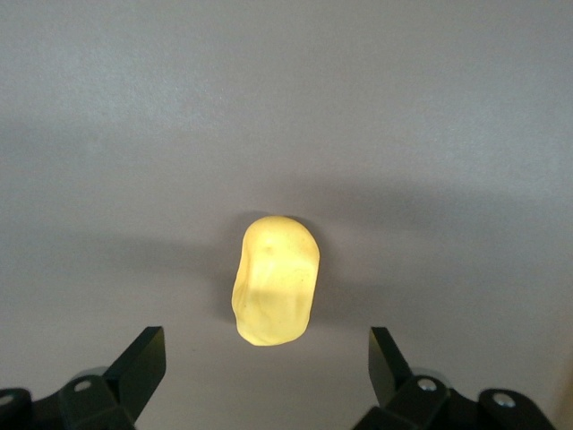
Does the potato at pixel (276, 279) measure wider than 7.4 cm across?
No
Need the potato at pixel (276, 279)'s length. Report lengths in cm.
About 9 cm
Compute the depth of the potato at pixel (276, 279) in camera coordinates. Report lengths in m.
About 0.23 m
